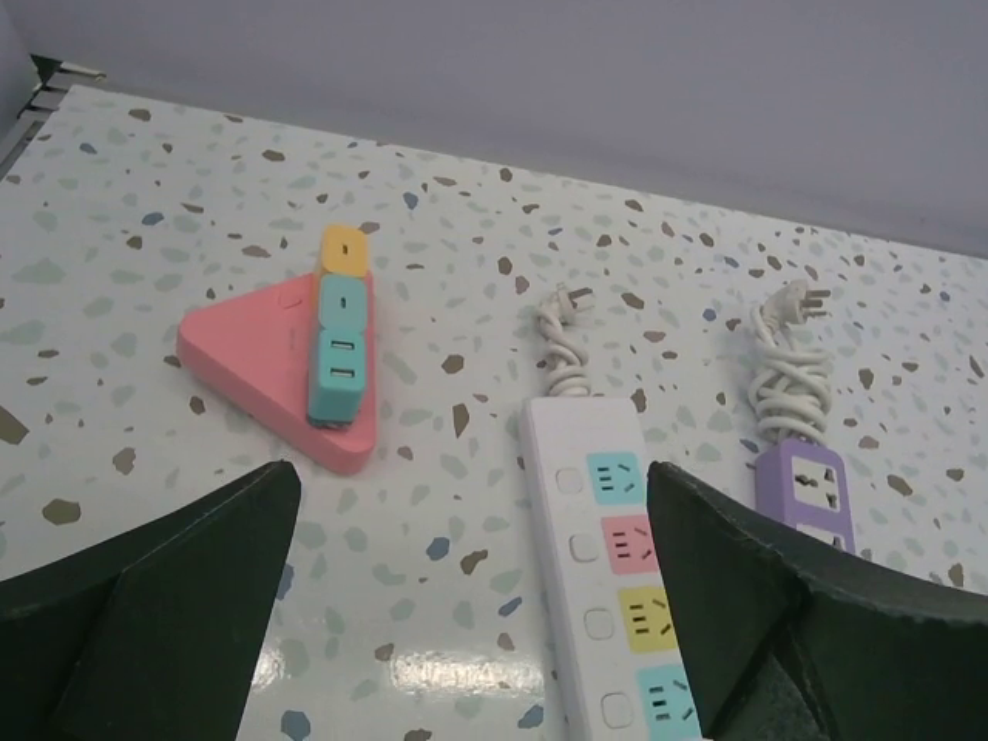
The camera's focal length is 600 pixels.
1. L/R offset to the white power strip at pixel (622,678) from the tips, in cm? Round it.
right: 7 cm
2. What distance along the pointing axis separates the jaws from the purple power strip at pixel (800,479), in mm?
136 mm
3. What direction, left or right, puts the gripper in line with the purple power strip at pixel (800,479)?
right
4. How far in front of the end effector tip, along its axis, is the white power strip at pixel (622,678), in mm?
9 mm
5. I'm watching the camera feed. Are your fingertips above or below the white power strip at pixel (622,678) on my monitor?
above
